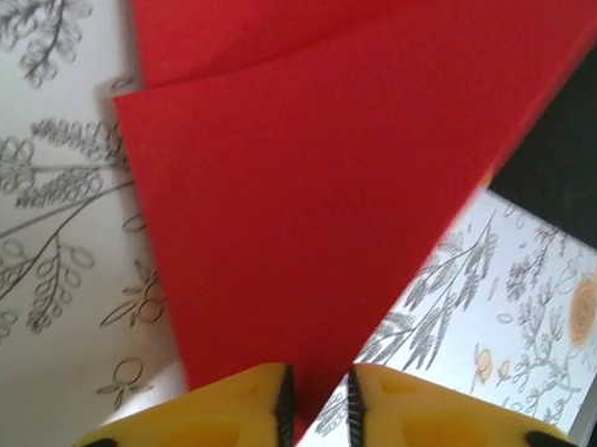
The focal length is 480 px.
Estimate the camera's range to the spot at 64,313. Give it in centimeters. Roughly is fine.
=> Looks like 9 centimeters.
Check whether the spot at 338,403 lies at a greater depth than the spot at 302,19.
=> Yep.
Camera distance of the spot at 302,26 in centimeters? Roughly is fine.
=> It's about 9 centimeters away.
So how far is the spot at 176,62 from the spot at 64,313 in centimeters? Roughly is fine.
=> roughly 5 centimeters
